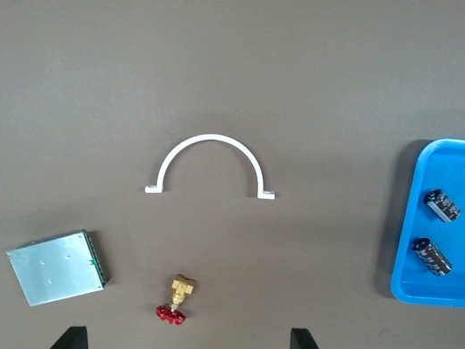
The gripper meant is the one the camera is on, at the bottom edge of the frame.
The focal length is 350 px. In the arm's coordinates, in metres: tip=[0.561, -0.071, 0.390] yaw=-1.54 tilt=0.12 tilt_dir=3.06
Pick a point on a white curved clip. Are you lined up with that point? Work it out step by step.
White curved clip: pixel (157, 188)
Going straight down, the gripper lands at: (207, 205)
Error right in the picture ≈ -0.074 m
Error up in the picture ≈ 0.031 m
Picture right, in the arm's axes = (cos(yaw), sin(yaw)) = (cos(-1.54), sin(-1.54)) = (0.031, -1.000)
Picture up, in the arm's axes = (-sin(yaw), cos(yaw)) = (1.000, 0.031)
Move = error right × picture right + error up × picture up = -0.074 × (0.031, -1.000) + 0.031 × (1.000, 0.031) = (0.029, 0.075) m
Goal = tip + move = (0.561, -0.071) + (0.029, 0.075) = (0.590, 0.004) m
Length of the move = √(0.029² + 0.075²) = 0.080 m
Lined up (within 0.02 m)? 0.080 ≥ 0.02, so no
